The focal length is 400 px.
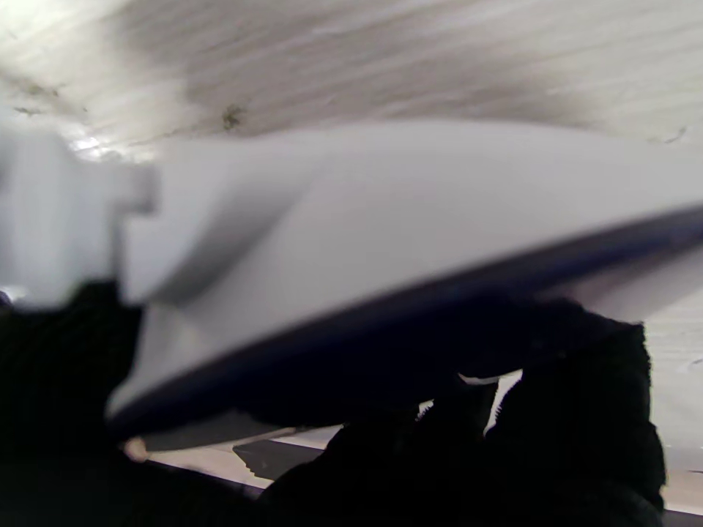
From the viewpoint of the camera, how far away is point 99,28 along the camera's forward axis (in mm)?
91

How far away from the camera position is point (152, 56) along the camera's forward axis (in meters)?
0.095

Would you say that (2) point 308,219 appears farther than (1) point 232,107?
No

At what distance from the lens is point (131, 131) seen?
11.6 cm

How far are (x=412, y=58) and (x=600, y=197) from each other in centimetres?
5.0

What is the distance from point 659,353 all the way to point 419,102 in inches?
6.64

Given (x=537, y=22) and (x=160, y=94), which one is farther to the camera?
(x=160, y=94)

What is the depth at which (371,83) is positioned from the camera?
0.299ft

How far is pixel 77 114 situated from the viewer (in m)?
0.114

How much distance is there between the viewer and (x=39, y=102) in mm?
113

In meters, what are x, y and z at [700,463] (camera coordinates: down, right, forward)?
(0.176, 0.306, 0.334)

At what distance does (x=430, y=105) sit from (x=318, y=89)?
0.027 metres

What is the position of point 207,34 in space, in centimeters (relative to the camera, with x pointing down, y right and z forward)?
(-5.0, -3.1, 8.8)

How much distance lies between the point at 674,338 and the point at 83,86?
8.97 inches

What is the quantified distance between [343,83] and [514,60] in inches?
1.46

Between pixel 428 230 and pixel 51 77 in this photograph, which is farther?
pixel 51 77

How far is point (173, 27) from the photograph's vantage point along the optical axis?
0.290ft

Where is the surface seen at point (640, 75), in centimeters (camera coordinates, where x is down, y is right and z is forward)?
(-3.8, 5.9, 7.9)

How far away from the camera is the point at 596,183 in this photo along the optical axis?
0.085 meters

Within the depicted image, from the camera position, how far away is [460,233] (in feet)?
0.264

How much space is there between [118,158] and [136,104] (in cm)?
2.6
